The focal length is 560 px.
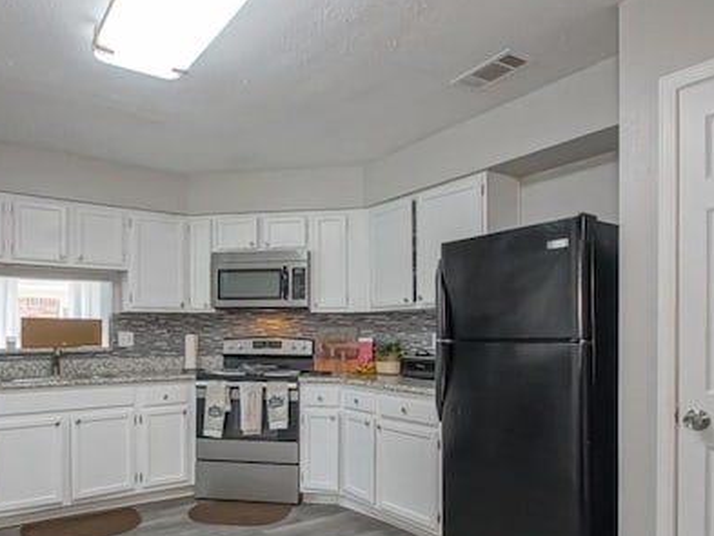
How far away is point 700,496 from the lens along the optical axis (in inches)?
76.4

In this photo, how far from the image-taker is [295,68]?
8.98 feet

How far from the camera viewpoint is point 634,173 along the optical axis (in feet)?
7.30

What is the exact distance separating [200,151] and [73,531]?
2602 mm

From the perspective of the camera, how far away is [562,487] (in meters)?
2.23

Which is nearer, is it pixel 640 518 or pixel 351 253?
pixel 640 518

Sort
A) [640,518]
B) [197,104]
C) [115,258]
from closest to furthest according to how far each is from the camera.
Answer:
[640,518] → [197,104] → [115,258]

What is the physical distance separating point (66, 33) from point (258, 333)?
2.71m

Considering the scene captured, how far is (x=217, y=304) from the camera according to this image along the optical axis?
14.2 feet

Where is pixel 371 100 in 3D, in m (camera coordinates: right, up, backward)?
(0.07, 0.91, -3.18)

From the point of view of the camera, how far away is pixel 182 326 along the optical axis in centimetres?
454

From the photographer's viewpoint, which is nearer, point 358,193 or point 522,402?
point 522,402

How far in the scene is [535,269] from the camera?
2.40 m

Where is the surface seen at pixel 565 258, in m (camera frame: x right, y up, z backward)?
(0.83, 0.03, -2.29)

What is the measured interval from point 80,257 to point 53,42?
6.20ft

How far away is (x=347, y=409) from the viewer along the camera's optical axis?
12.3ft

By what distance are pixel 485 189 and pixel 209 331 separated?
252cm

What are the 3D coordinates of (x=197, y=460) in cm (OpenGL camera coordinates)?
(-115, -138, -384)

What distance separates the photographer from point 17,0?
211 cm

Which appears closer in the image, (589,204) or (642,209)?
(642,209)

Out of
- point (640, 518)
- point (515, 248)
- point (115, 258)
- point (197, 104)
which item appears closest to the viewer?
point (640, 518)

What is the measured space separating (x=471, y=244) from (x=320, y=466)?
1985 millimetres

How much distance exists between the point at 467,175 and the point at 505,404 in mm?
1549
